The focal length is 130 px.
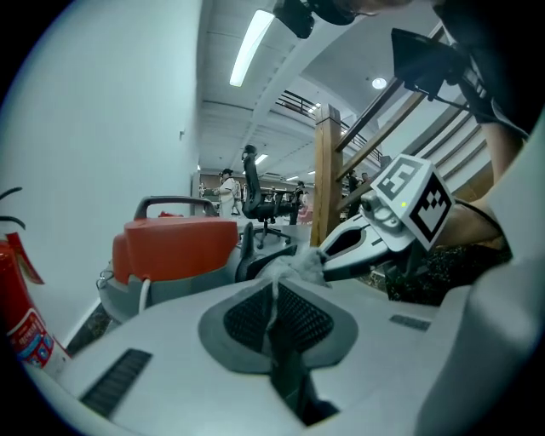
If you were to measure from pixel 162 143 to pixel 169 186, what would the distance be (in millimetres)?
438

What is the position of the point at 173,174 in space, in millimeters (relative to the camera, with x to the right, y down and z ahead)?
(-1052, -435, 1108)

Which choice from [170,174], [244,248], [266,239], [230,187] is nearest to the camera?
[244,248]

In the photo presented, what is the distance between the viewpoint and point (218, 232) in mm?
148

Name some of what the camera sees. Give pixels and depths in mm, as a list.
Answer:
- vacuum cleaner (174,242): 109 mm

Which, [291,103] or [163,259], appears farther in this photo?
[291,103]

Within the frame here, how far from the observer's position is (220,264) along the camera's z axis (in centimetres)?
14.5

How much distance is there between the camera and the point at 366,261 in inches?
4.62

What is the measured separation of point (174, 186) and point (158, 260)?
4.898 feet

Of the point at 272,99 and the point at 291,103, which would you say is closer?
the point at 272,99

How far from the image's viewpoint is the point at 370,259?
11.5 cm

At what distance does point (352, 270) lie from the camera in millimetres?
127

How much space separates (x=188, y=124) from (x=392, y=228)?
2.172 metres

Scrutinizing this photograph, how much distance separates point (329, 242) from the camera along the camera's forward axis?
18.0 cm

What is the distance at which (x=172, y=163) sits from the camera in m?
1.041

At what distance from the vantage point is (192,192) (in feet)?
6.810

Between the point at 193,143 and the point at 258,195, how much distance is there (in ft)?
5.844

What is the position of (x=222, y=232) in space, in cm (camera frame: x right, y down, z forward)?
(-6.4, 1.9, 15.3)
